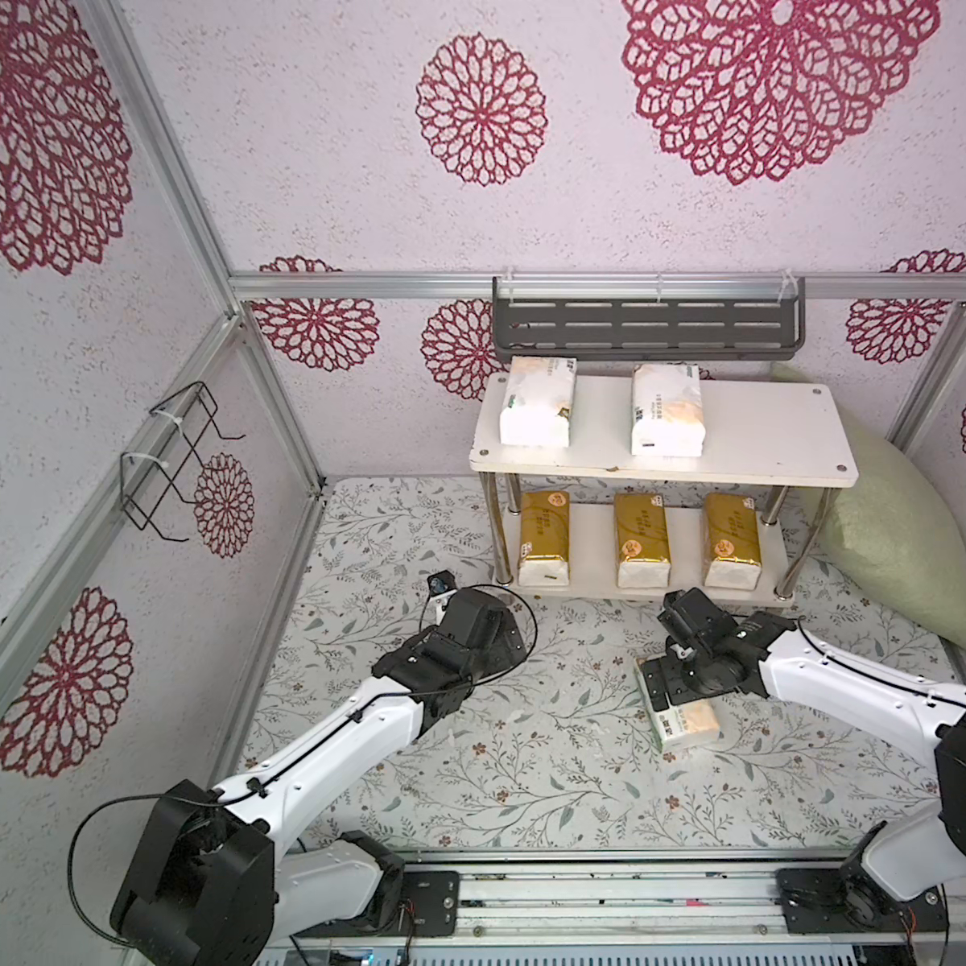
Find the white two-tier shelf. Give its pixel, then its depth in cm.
(737, 520), 98.6 cm
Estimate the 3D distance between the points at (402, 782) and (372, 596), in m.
0.339
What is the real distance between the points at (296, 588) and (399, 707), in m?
0.649
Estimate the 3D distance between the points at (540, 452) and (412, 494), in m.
0.520
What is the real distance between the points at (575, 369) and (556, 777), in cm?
57.8
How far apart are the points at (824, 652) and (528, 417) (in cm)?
43.6
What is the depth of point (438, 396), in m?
1.134
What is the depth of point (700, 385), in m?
0.798
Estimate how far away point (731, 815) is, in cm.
82.9
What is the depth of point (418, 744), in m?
0.891
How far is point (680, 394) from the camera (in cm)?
77.3
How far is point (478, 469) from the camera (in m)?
0.797
